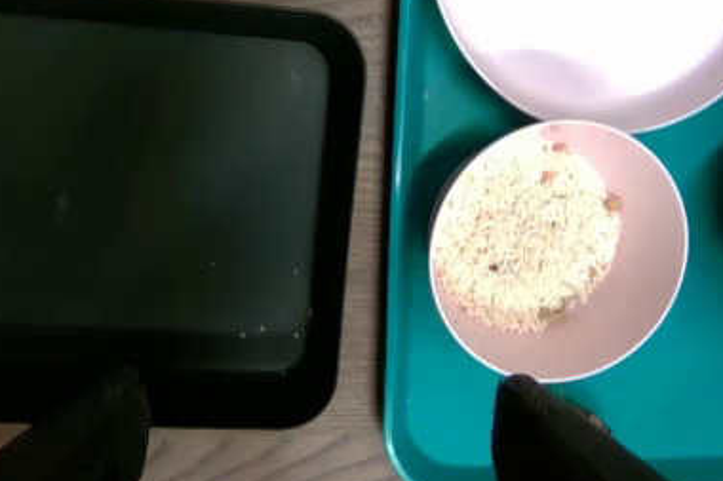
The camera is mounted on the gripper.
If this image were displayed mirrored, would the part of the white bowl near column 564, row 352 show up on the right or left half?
left
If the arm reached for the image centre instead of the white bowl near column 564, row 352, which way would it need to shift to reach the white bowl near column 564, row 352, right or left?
right
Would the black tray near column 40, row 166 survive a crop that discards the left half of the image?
no
